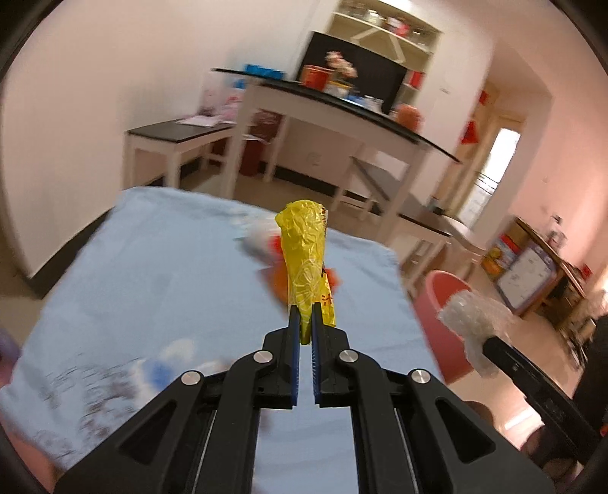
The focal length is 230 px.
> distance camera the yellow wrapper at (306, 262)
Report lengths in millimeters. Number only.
129
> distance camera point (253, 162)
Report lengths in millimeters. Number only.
1742
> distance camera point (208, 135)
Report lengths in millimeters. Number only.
984
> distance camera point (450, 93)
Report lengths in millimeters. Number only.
1354
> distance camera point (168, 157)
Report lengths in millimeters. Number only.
782
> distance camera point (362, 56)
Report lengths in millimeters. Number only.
1118
